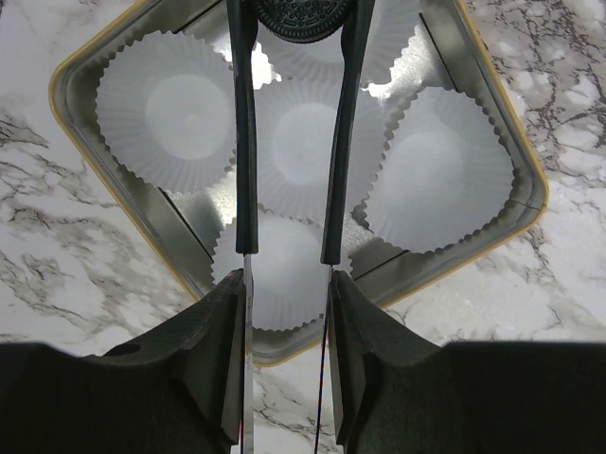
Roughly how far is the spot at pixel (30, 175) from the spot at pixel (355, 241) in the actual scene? approx 21.4 cm
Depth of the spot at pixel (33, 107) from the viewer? 22.5 cm, roughly.
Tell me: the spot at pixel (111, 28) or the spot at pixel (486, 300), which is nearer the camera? The spot at pixel (111, 28) is closer to the camera.
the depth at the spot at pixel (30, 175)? Maybe 23.6 cm.
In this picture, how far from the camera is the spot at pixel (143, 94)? Roughly 21.3 cm.
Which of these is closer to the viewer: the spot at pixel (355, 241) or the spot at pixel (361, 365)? The spot at pixel (361, 365), by the look of it.
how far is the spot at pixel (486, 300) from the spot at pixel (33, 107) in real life They're about 31.8 cm apart.
